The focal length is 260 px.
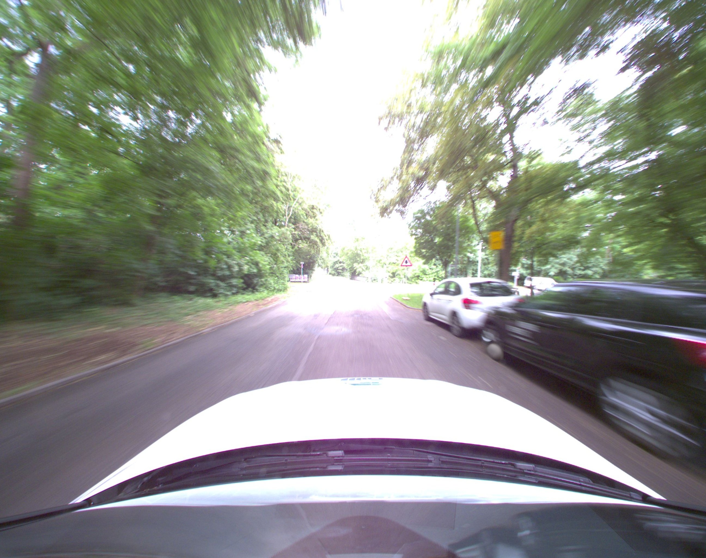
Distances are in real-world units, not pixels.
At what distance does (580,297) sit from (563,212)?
63.5 ft

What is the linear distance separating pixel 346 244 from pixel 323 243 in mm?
31376

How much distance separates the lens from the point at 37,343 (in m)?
4.73

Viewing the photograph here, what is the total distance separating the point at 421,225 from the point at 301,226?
1208 centimetres

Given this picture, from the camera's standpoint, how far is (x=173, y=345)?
5.97 m

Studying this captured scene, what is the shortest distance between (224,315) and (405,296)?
1365 centimetres

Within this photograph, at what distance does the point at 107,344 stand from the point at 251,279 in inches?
454

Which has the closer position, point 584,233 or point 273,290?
point 273,290

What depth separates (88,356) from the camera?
4.66m

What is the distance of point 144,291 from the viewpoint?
9.83 meters

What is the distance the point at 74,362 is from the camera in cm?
443

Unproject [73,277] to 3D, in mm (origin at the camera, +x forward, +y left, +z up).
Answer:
(7315, 7865, -11)

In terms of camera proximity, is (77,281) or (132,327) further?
(77,281)

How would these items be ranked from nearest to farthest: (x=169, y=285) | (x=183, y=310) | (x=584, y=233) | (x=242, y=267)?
(x=183, y=310)
(x=169, y=285)
(x=242, y=267)
(x=584, y=233)

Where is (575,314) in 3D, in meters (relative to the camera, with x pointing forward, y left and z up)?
(3.22, -2.65, -0.44)

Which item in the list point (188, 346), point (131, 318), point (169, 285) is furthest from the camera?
point (169, 285)

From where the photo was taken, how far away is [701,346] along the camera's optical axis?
201cm

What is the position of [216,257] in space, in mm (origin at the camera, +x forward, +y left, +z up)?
(13392, 7163, 983)

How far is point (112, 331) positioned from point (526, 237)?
73.9ft

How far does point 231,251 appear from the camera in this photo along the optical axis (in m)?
13.7

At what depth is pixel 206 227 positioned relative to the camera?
42.7ft

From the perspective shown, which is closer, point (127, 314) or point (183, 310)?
point (127, 314)

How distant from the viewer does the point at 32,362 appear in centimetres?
413
